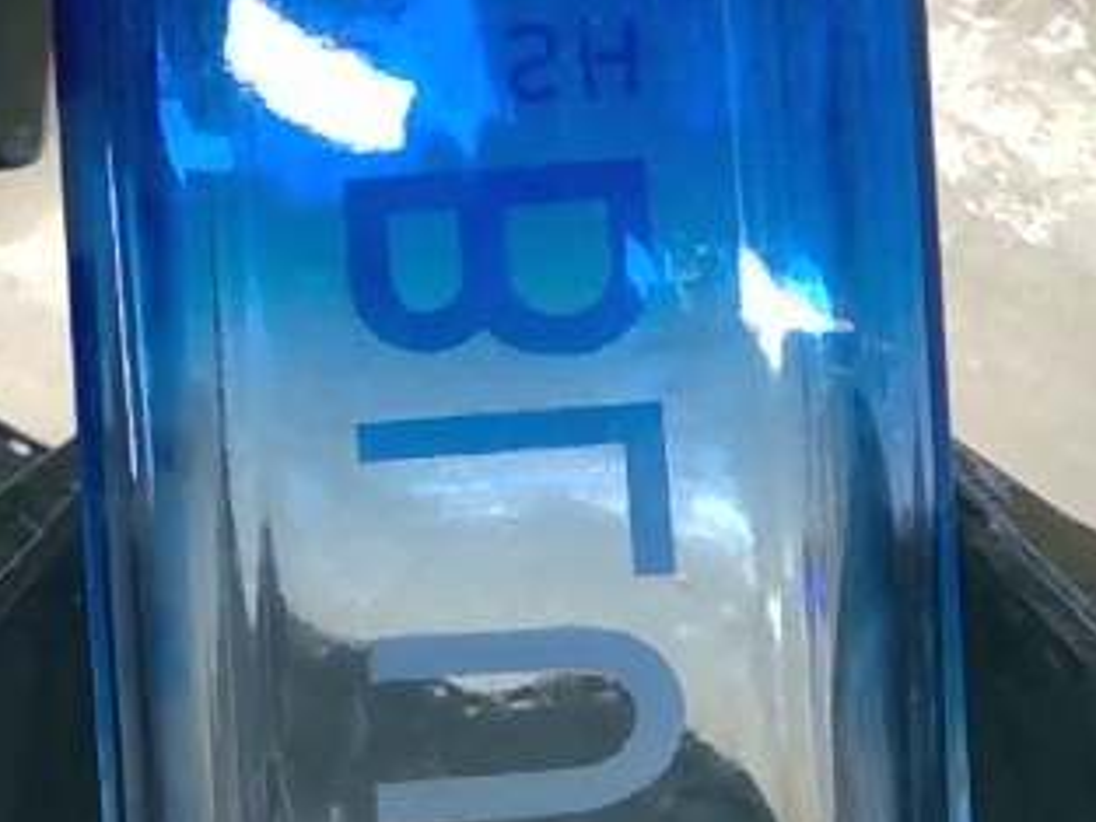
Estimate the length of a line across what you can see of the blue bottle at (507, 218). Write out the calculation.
True size: about 6.0 cm
Edge pixels: (76, 244), (929, 193)
Size in the image = sqrt((929 - 76)^2 + (244 - 193)^2) = 855 px
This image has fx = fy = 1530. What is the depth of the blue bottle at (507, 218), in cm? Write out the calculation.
Depth = focal length * true size / size in the image = 1530 * 6.0 / 855 = 10.7 cm
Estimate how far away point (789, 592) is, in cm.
10.6
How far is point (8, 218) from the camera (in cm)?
53.6
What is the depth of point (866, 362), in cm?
10.7
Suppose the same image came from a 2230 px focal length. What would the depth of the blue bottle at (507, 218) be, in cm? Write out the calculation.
Depth = focal length * true size / size in the image = 2230 * 6.0 / 855 = 15.6 cm
